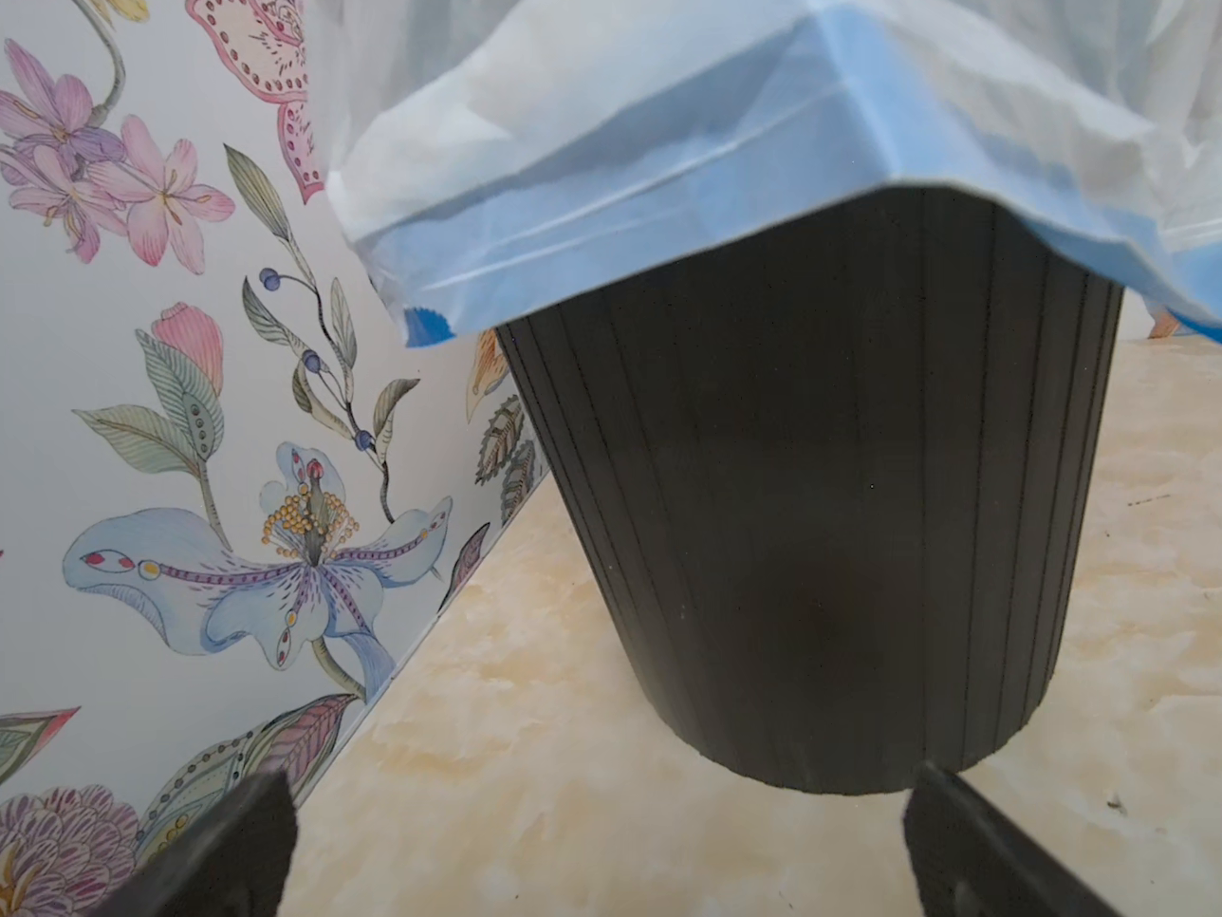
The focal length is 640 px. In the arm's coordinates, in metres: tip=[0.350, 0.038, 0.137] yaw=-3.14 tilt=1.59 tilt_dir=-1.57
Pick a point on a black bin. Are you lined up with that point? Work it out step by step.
Black bin: at (815, 524)
Going straight down, the gripper lands: below the image
Gap right in the image ~ 0.053 m
Gap up in the image ~ 0.078 m
Image right, in the arm's axes = (cos(yaw), sin(yaw)) = (cos(-3.14), sin(-3.14)) = (-1.000, -0.002)
Image up, in the arm's axes = (-sin(yaw), cos(yaw)) = (0.002, -1.000)
Move = gap right * image right + gap up * image up = 0.053 * (-1.000, -0.002) + 0.078 * (0.002, -1.000) = (-0.053, -0.078) m
Target = tip + move = (0.350, 0.038) + (-0.053, -0.078) = (0.297, -0.040) m
Distance to move = sqrt((-0.053)**2 + (-0.078)**2) = 0.094 m
Lined up (within 0.02 m)? 0.094 >= 0.02, so no
